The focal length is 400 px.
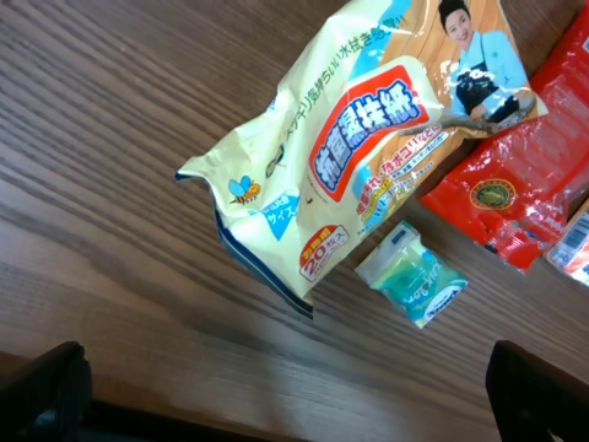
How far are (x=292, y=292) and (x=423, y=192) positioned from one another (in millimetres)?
123

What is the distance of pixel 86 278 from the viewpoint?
25.2 centimetres

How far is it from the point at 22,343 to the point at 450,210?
1.008 feet

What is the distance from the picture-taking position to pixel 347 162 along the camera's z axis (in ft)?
0.80

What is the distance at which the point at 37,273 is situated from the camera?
0.24 metres

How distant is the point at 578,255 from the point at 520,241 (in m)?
0.06

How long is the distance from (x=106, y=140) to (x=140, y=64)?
0.05 m

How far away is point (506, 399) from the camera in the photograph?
3.44 inches

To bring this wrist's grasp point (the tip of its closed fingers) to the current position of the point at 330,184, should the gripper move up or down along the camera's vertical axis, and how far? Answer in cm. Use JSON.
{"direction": "up", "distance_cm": 5.5}

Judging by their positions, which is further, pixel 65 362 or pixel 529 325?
pixel 529 325

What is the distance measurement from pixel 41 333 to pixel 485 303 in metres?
0.35

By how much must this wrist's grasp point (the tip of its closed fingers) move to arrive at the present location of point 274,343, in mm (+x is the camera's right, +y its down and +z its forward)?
(-14, 61, 215)

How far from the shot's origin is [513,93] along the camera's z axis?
225mm

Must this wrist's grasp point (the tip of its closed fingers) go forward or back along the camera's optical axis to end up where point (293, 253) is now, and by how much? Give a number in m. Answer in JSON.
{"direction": "forward", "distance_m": 0.133}

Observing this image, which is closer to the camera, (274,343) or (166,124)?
(166,124)

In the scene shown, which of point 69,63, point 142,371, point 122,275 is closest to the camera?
point 69,63

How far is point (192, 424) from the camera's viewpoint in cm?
32.2

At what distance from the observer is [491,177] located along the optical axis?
0.27 metres

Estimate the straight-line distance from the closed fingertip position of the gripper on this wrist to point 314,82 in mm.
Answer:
149

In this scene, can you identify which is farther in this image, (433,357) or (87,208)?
(433,357)

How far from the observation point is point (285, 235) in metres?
0.22

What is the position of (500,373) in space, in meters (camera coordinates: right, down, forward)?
(0.047, 0.035, 0.090)

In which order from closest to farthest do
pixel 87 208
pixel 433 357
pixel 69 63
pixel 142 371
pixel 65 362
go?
pixel 65 362 < pixel 69 63 < pixel 87 208 < pixel 142 371 < pixel 433 357

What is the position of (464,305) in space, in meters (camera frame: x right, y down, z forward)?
(0.147, 0.073, 0.346)

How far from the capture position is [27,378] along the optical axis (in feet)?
0.24

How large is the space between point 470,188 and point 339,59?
0.13 meters

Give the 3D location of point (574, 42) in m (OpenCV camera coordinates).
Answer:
(0.178, -0.114, 0.253)
